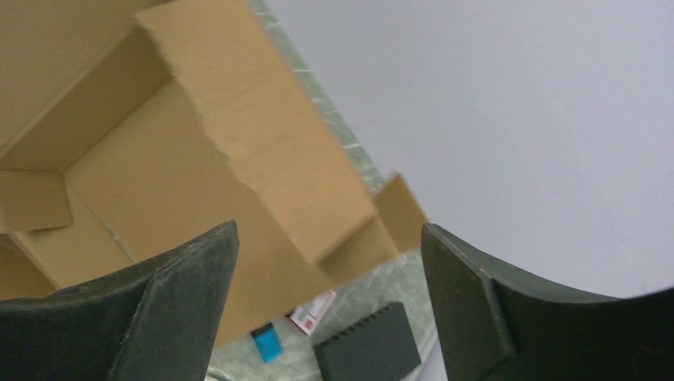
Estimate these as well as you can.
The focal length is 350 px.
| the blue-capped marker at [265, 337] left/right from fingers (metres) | left by 0.087 |
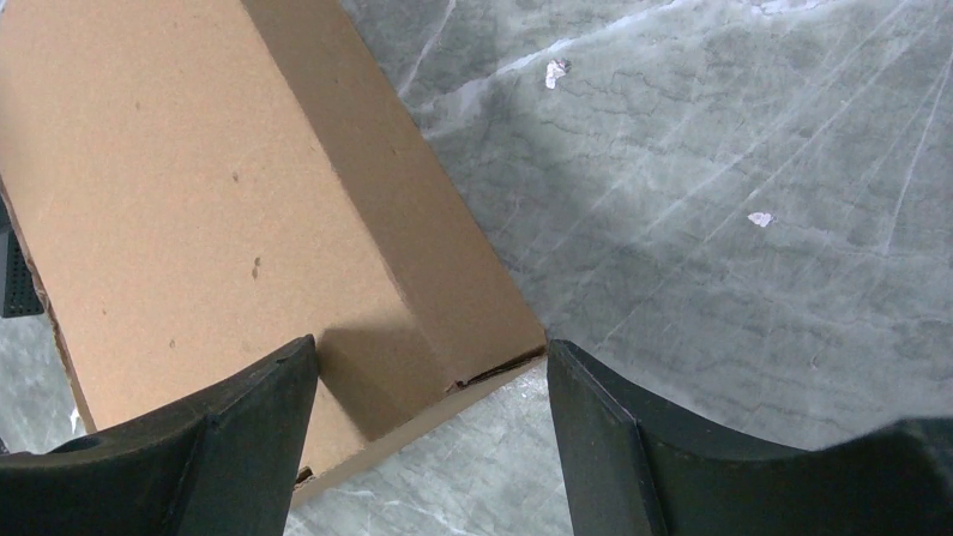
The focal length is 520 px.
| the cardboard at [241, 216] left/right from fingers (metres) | left by 0.059 |
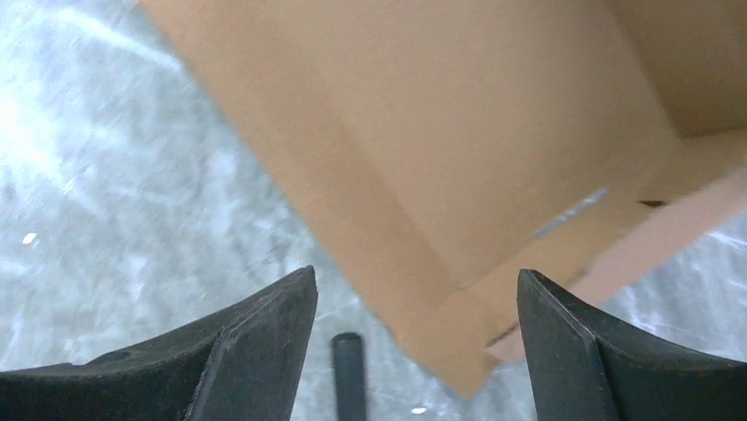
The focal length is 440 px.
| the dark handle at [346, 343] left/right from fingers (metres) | left by 0.045 |
